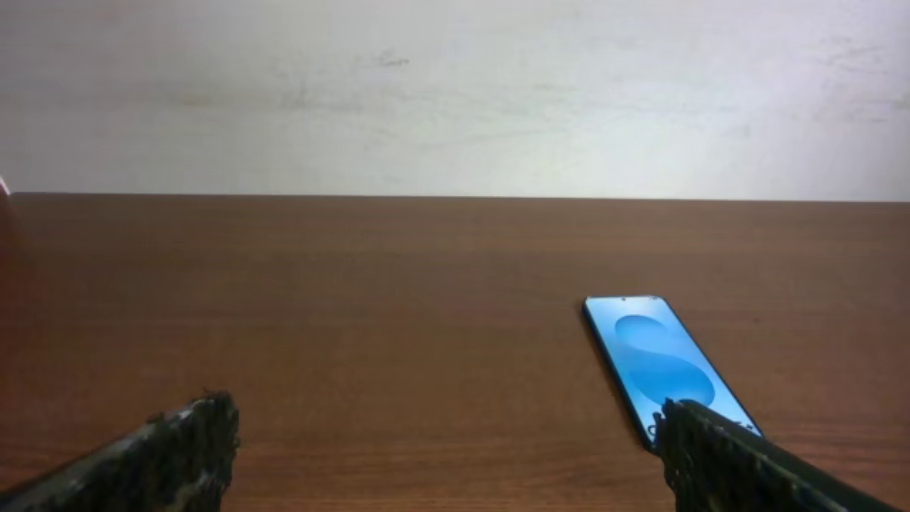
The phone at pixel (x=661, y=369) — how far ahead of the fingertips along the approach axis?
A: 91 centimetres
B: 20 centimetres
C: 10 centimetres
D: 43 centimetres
B

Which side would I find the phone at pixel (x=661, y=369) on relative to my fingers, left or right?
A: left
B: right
B

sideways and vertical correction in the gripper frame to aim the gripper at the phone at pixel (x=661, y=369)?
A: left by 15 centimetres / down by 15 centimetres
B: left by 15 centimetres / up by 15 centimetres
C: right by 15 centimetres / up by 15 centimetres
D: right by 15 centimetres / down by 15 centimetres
D

